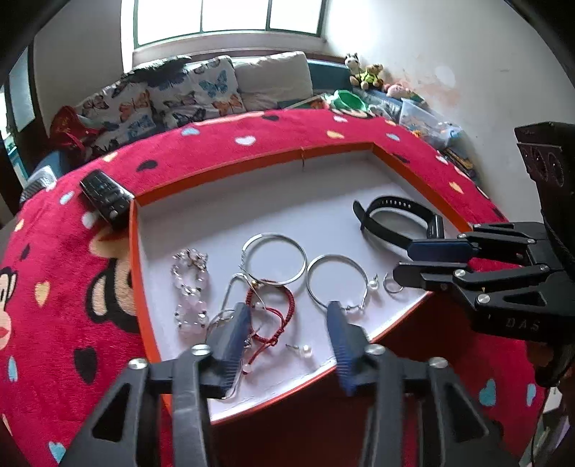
> Tell me whether the black remote @ (106, 196) is closer to the camera than the pearl stud @ (306, 350).
no
> Tell me whether the green bowl @ (350, 99) is closer to the camera than pixel (299, 172).
no
> Tell me whether pixel (267, 433) is closer to the camera than pixel (226, 249).
yes
